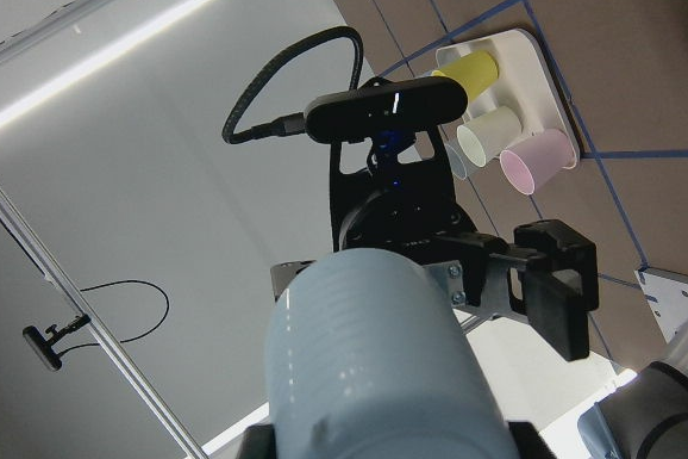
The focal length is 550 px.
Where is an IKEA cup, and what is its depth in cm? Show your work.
Location: (530, 161)
Edges: (507, 177), (571, 145)
Size in the image = √((571 − 507)² + (177 − 145)²) = 72 px
Physical size ≈ 10.1 cm
Distance from the camera = focal length × physical size ÷ size in the image = 550 × 10.1 ÷ 72 = 77.2 cm
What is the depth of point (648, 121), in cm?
64.2
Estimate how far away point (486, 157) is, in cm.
90.6
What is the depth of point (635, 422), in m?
0.672
